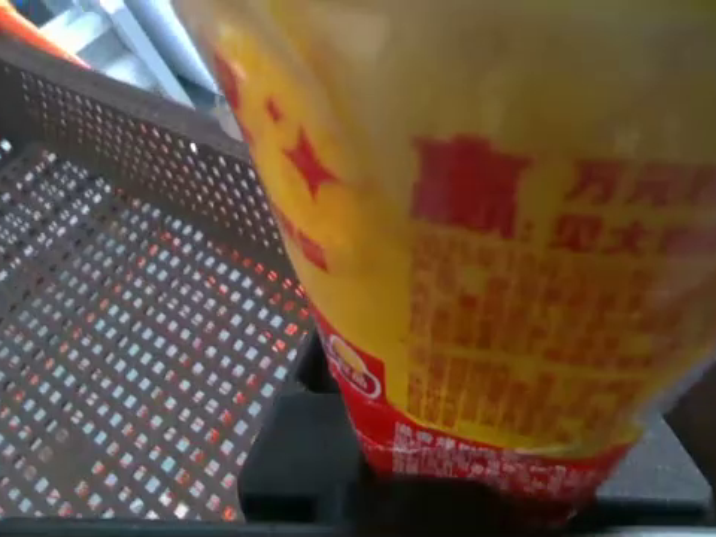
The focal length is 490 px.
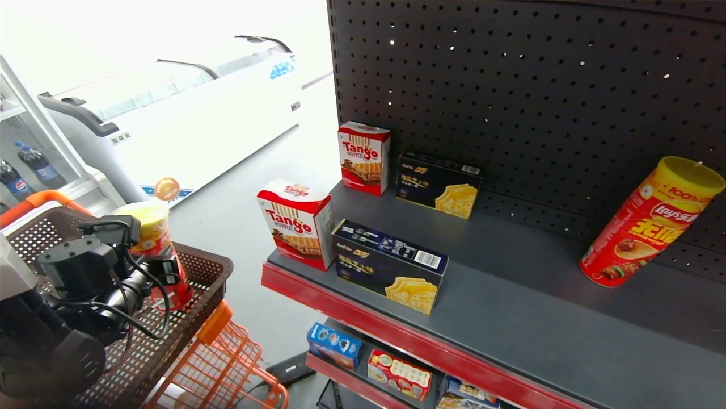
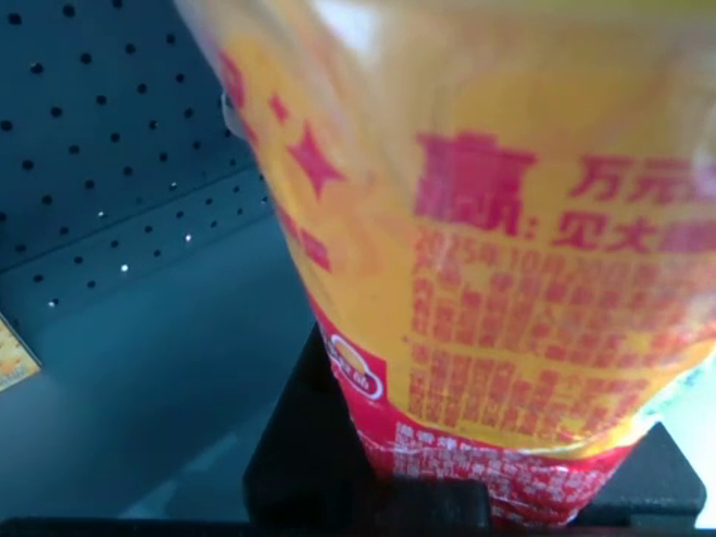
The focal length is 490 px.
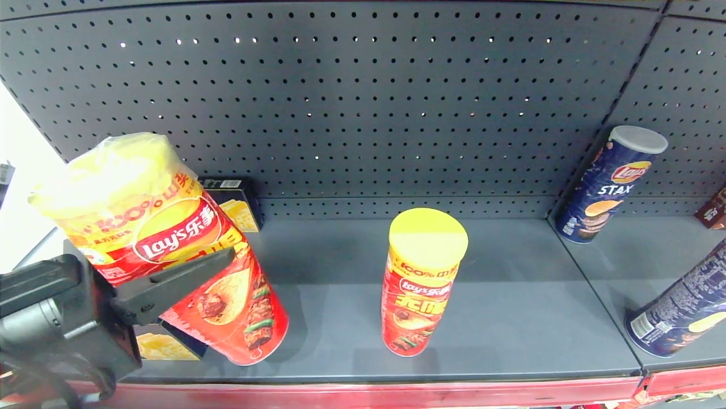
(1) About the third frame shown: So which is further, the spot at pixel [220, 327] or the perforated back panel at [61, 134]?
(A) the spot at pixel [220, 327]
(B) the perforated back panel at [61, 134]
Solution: (A)
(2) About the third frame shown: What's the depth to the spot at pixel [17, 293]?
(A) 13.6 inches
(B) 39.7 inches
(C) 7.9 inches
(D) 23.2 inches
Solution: (A)
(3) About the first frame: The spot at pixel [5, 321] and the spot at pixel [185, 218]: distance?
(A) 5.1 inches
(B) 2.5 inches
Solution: (A)
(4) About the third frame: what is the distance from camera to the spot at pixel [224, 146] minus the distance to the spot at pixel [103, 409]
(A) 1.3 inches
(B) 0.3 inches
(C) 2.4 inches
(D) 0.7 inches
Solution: (C)
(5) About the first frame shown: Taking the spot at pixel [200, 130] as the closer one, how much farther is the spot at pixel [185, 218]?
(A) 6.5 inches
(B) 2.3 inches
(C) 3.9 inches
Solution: (B)
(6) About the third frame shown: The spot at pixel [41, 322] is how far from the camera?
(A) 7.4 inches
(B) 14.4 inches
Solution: (B)
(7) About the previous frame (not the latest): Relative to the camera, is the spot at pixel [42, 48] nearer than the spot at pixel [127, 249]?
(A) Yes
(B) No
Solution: (A)
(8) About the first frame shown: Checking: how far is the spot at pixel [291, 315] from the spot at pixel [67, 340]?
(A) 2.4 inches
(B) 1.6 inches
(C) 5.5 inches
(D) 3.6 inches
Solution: (C)
